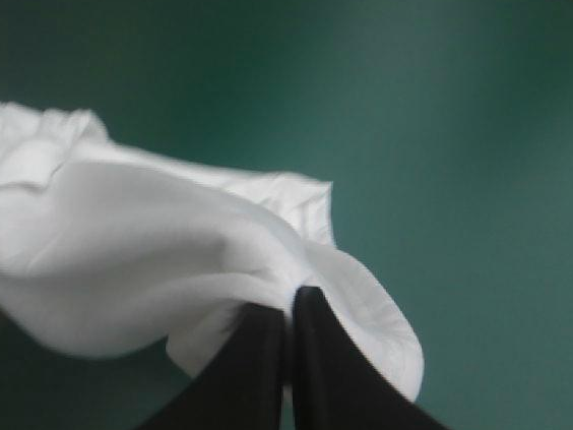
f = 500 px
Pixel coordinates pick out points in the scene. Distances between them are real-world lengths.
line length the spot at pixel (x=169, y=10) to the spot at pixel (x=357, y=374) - 46.9 centimeters
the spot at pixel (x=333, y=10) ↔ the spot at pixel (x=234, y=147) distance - 18.2 centimeters
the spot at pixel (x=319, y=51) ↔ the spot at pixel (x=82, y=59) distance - 22.0 centimeters
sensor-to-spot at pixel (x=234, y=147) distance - 44.2 centimeters
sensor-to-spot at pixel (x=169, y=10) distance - 47.6 centimeters
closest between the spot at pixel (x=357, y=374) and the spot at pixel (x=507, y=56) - The spot at pixel (x=357, y=374)
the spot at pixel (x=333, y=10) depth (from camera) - 49.7 centimeters
